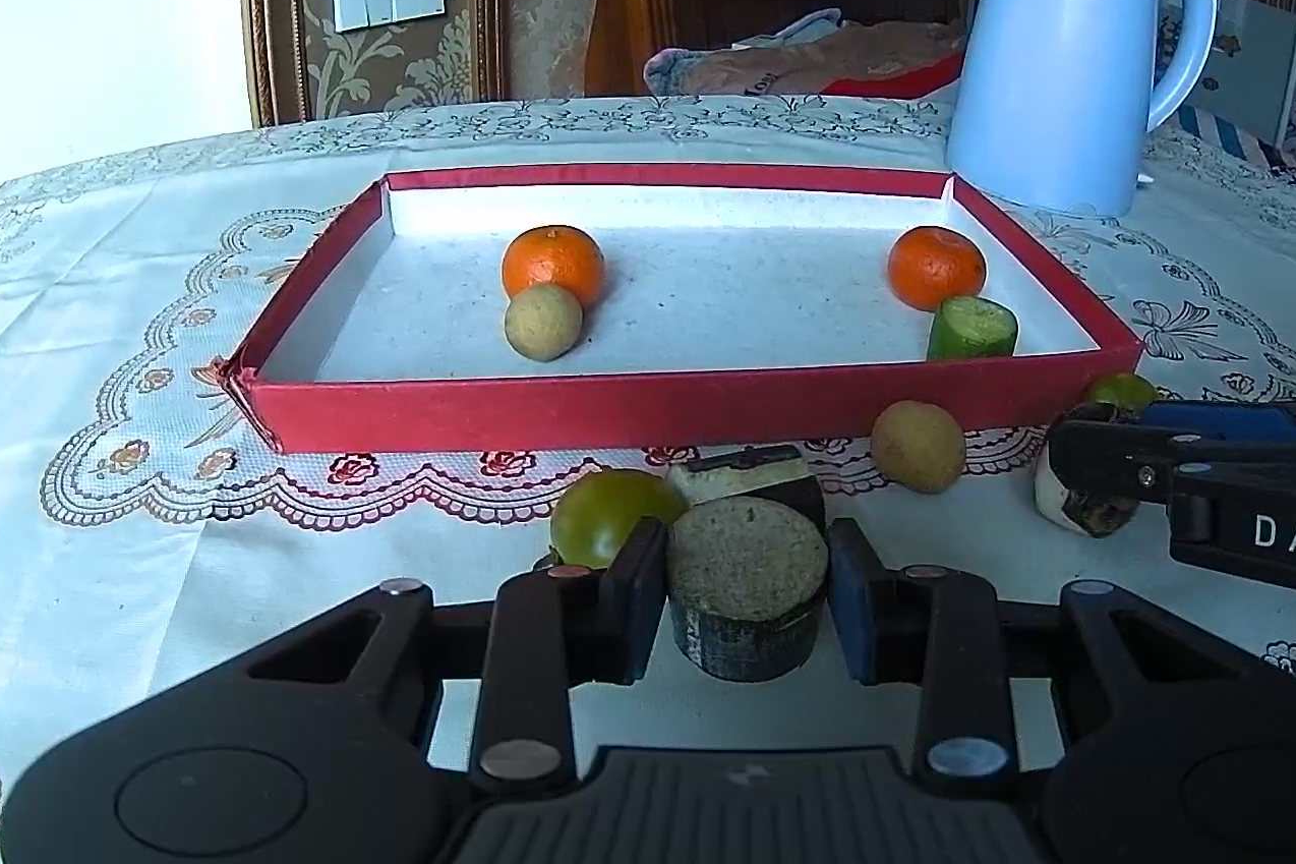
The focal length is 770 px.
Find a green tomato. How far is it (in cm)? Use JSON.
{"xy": [592, 518], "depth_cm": 18.0}
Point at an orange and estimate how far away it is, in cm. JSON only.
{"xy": [937, 266], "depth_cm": 32.5}
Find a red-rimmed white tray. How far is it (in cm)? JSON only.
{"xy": [745, 315], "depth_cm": 32.5}
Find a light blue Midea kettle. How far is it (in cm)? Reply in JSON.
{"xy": [1061, 100], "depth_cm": 46.7}
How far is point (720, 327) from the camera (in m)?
0.31
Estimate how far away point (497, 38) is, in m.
1.05
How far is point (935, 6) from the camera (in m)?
2.42
